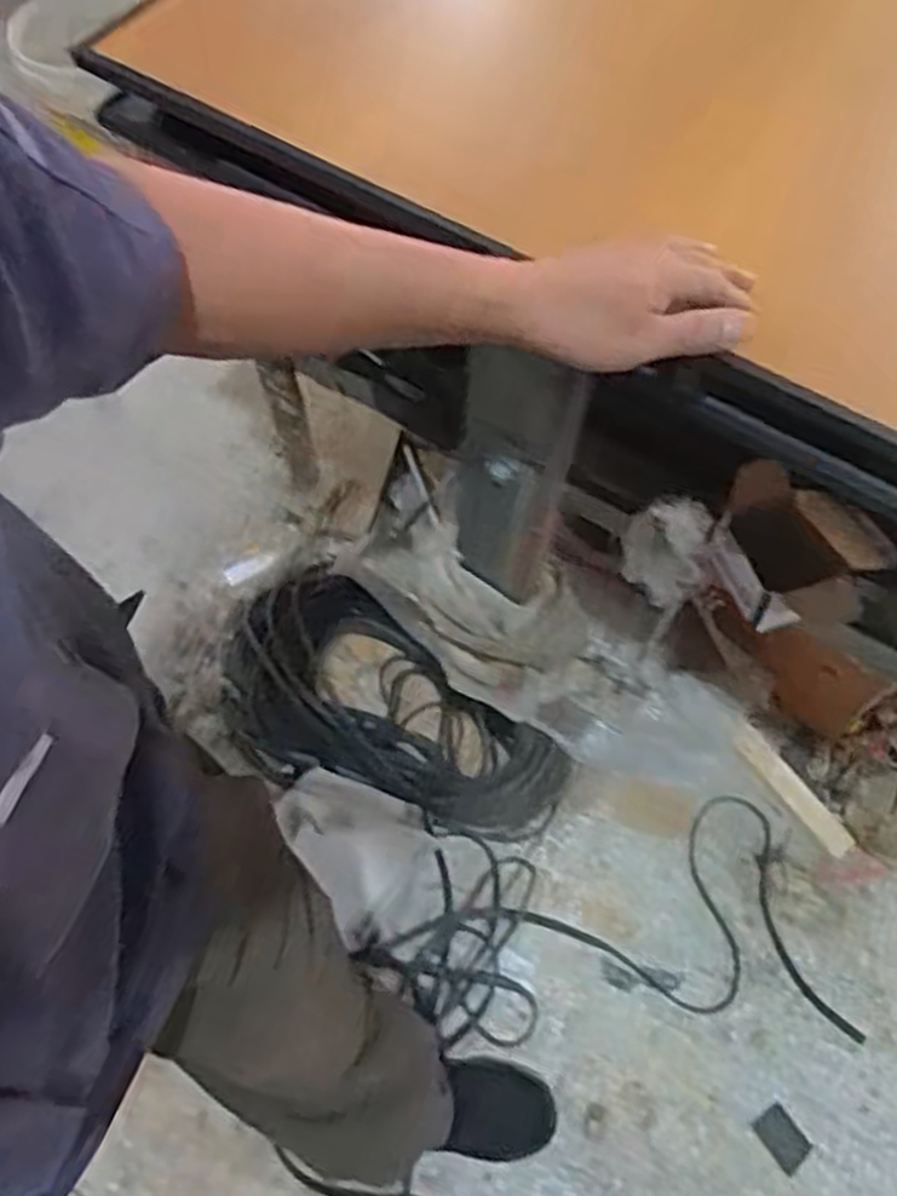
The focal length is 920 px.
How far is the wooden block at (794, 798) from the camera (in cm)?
141.6
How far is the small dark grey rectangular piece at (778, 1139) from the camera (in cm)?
121.8
